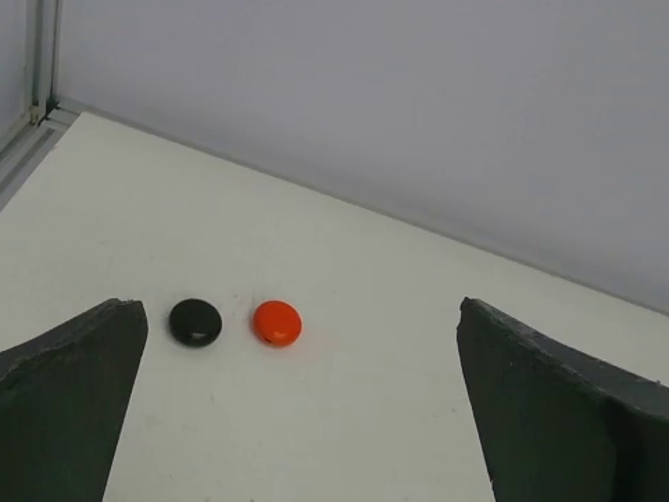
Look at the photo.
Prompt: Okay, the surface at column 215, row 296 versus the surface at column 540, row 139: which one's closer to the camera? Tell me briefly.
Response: The surface at column 215, row 296.

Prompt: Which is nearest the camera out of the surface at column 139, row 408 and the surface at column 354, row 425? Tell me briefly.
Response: The surface at column 139, row 408, it seems.

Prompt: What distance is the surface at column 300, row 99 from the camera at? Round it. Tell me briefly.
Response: The camera is 68 centimetres from the surface at column 300, row 99.

